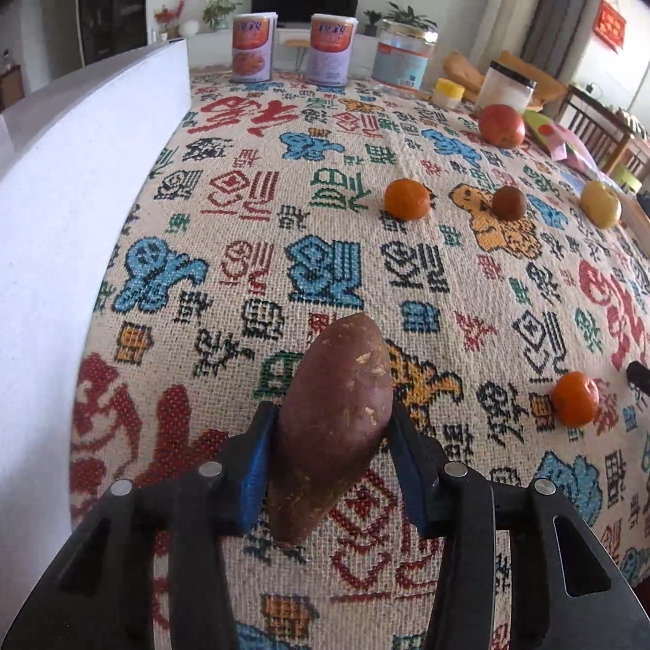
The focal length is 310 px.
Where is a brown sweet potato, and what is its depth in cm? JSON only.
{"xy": [338, 405], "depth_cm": 9.0}
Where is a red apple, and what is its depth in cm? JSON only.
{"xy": [502, 127], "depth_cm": 28.9}
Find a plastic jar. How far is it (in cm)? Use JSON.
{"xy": [496, 89], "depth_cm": 32.8}
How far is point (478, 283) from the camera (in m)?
0.185
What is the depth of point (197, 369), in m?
0.136
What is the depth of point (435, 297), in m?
0.173
